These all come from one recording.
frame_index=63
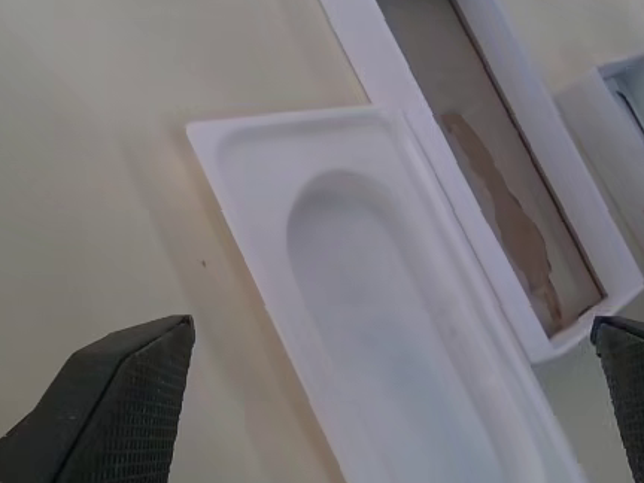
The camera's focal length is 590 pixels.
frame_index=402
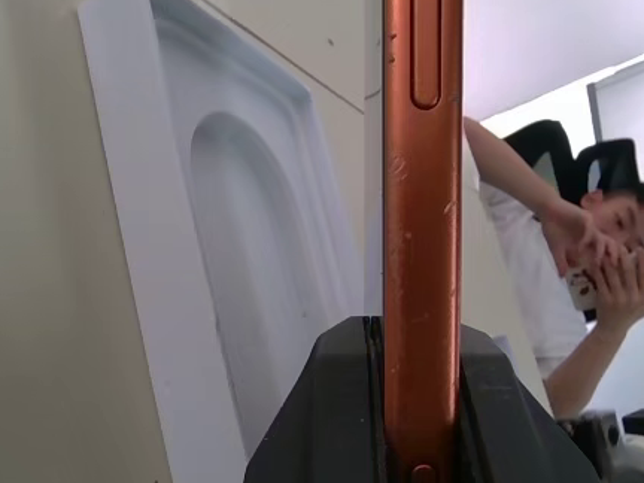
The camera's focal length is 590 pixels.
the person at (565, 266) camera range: 99 cm
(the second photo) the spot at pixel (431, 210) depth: 7 cm
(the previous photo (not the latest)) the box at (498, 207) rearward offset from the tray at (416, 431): 8 cm
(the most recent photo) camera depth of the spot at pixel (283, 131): 25 cm
